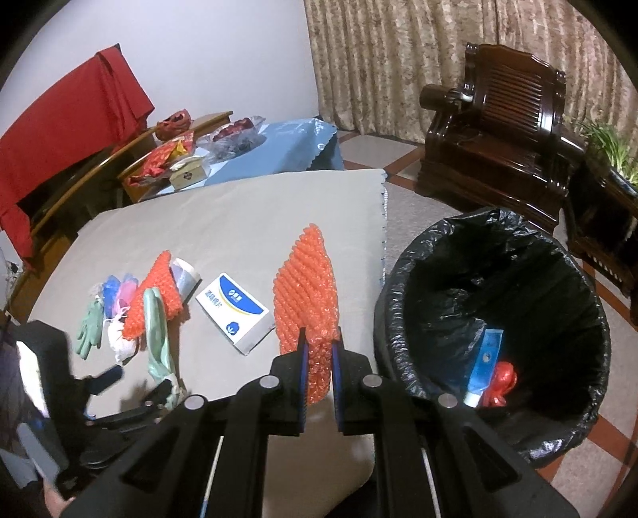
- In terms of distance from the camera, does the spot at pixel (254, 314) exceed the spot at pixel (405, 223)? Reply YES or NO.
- NO
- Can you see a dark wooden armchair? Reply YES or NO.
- YES
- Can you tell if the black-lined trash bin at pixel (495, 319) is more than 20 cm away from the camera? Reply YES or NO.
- YES
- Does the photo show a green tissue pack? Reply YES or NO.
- NO
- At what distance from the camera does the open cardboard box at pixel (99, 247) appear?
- No open cardboard box in this image
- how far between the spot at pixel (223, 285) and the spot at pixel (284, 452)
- 21.1 cm
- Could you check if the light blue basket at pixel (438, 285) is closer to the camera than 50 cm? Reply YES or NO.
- Not visible
